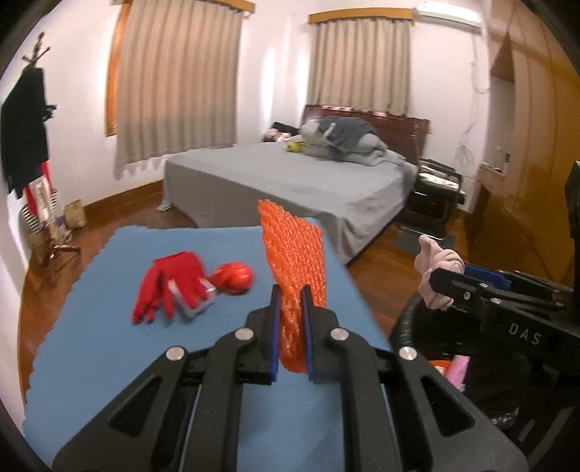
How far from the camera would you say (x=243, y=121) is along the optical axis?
2.763 meters

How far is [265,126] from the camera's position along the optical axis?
3.125 meters

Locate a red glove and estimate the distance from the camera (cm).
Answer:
(186, 273), 32.0 cm

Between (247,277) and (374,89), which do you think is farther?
(374,89)

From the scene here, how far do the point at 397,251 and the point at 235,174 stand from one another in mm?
1208

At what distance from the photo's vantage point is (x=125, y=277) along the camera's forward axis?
36.0cm

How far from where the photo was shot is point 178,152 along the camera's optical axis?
7.124 feet

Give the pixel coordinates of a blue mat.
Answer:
[108,363]

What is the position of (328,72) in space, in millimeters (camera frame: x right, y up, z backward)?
(506, 2281, -2427)

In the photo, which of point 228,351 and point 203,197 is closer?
point 228,351

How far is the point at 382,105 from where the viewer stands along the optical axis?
2208mm

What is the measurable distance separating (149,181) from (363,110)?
2.718m

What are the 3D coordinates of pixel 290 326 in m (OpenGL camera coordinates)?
(-0.001, -0.043, -0.103)

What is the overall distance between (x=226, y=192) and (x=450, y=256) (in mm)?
1245

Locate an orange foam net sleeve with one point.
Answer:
[294, 254]

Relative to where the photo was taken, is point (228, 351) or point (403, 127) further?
point (403, 127)

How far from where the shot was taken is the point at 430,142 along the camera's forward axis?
6.842 ft

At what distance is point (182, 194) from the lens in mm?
1681

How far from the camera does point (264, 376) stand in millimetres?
64

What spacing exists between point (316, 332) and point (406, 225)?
201.5 centimetres
